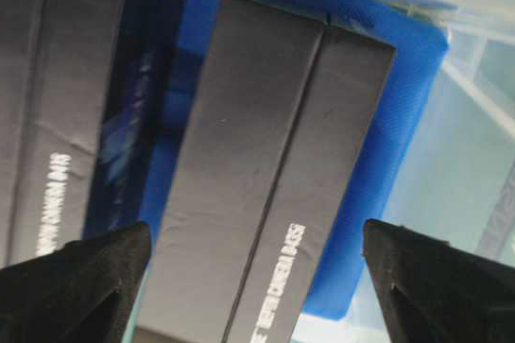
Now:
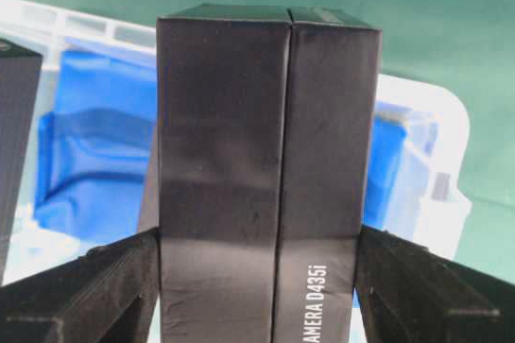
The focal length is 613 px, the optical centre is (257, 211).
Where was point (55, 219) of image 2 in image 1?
out of view
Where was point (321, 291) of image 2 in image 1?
moved
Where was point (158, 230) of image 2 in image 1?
on the gripper
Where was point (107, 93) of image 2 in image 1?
out of view
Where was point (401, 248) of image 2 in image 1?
on the gripper
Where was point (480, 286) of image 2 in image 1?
on the gripper
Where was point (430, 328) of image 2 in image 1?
on the gripper
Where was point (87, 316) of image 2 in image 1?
on the gripper
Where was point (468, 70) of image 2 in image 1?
out of view
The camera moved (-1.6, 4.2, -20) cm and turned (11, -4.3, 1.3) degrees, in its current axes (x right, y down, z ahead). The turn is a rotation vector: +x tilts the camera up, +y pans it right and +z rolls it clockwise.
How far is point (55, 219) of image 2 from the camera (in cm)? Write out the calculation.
Same point in image 1: out of view, so can't triangulate
Depth: about 54.2 cm
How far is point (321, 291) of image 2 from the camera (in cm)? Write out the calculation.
Same point in image 1: it moved, so can't triangulate
Depth: about 15.4 cm
